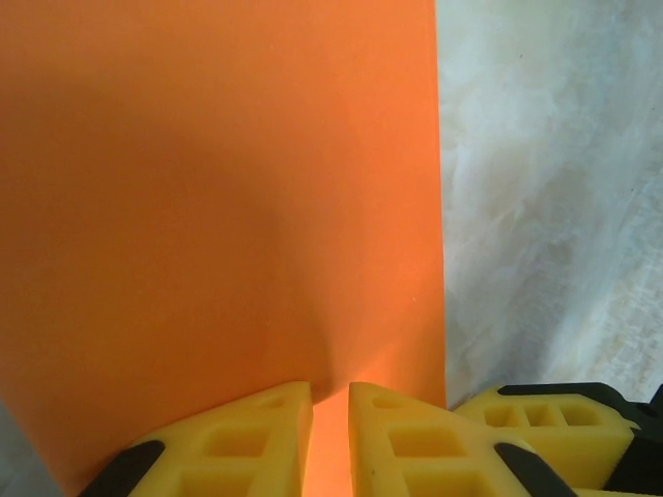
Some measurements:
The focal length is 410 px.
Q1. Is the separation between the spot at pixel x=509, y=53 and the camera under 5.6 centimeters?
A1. nope

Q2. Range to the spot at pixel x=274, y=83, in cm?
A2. about 7 centimeters

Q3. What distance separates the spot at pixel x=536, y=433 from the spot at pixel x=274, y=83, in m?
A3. about 0.10 meters

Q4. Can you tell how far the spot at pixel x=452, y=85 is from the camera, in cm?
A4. about 9 centimeters

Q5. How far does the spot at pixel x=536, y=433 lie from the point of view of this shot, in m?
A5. about 0.10 meters

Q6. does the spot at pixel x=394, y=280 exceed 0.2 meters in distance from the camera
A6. nope

